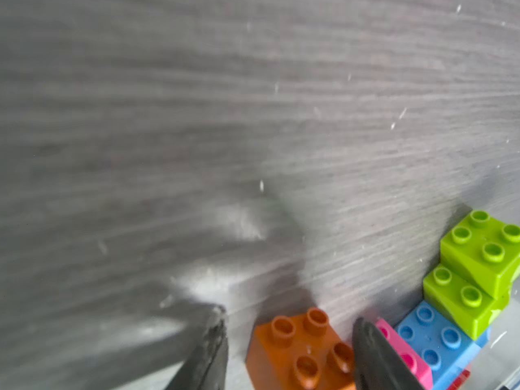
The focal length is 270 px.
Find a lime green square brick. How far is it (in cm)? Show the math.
Pixel: (487, 248)
Edges: (466, 279), (504, 222)
Size in pixels = sqrt((504 - 466)^2 + (279 - 222)^2) = 69 px
Physical size: about 3.5 cm
Distance = focal length * physical size / size in pixels = 270 * 3.5 / 69 = 13.7 cm
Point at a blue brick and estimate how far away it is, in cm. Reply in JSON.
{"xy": [427, 331], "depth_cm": 15.4}
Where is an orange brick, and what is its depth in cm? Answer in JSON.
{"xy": [300, 360], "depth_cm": 8.9}
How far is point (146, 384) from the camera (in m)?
0.086
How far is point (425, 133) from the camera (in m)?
0.108
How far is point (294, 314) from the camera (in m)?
0.111
